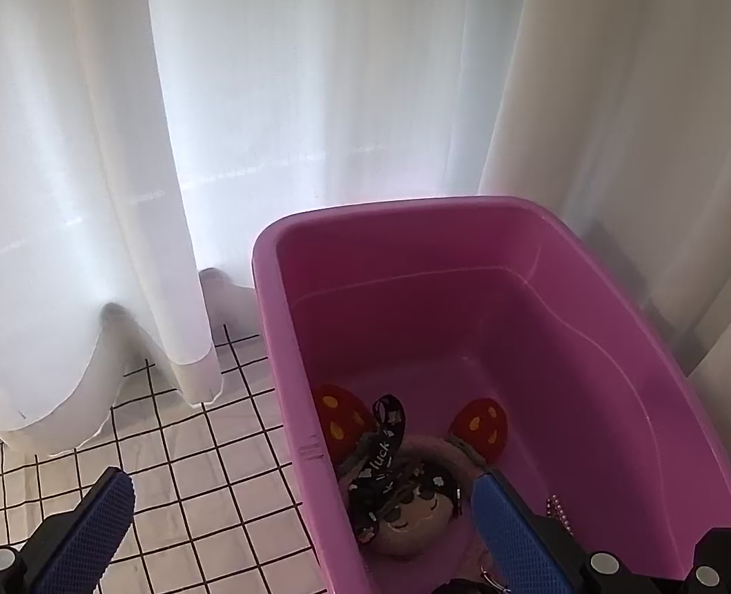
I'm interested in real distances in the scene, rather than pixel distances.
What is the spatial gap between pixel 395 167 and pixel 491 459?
0.855 feet

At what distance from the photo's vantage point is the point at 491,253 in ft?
1.181

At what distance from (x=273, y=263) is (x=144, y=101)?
122 millimetres

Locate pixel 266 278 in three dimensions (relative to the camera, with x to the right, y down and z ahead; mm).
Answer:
(-56, -11, 239)

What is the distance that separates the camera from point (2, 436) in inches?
10.29

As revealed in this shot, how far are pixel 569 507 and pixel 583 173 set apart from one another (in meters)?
0.299

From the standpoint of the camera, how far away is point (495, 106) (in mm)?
323

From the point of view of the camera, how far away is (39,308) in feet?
0.791

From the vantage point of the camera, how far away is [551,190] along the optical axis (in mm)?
343

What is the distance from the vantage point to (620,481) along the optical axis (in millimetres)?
268

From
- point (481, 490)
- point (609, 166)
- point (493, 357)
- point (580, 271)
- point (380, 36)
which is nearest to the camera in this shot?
point (481, 490)

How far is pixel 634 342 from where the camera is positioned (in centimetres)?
26.4

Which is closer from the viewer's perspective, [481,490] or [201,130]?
[481,490]

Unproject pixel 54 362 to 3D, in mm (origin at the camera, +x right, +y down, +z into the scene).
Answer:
(-241, 45, 264)

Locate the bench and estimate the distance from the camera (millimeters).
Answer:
[194,513], 300 millimeters

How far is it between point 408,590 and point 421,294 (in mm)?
246

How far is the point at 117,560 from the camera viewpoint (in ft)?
0.838

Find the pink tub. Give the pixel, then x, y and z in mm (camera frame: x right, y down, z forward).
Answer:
[615, 333], at (191, 21, 282)

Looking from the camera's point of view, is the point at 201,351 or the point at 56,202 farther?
the point at 201,351
